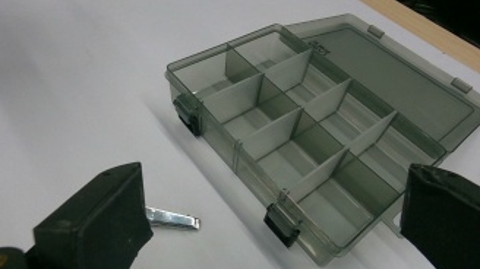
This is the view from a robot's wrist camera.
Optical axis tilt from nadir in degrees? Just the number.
40
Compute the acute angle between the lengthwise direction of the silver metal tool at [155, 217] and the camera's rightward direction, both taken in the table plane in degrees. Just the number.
4
